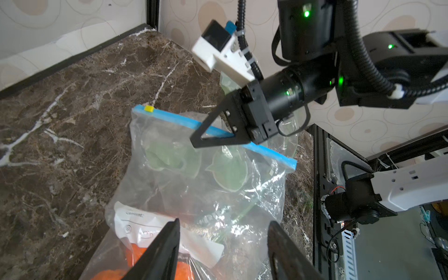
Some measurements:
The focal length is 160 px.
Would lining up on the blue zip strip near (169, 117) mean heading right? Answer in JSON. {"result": false}
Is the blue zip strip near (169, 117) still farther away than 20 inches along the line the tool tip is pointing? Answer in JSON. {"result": false}
